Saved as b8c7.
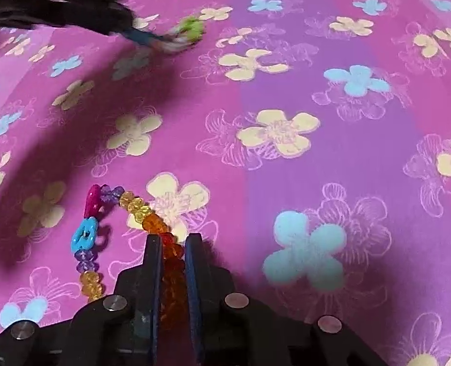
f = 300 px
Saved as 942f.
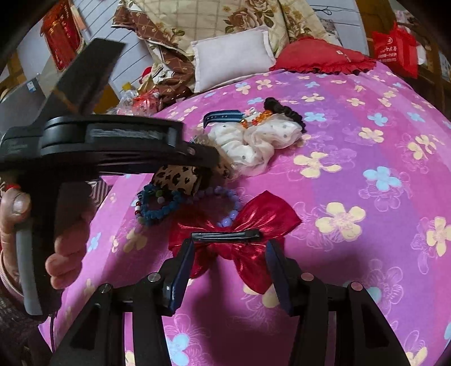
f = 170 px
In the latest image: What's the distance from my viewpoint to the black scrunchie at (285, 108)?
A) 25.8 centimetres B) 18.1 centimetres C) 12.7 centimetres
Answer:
B) 18.1 centimetres
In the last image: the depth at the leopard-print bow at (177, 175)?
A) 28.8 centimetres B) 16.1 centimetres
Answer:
B) 16.1 centimetres
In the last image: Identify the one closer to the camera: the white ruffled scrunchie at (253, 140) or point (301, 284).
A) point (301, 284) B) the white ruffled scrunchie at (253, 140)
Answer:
A) point (301, 284)
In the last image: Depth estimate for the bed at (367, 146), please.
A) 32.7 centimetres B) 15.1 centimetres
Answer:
B) 15.1 centimetres
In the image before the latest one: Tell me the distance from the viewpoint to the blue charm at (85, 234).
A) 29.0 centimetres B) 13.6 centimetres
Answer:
B) 13.6 centimetres
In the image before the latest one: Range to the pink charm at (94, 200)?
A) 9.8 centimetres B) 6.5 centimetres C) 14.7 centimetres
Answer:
C) 14.7 centimetres
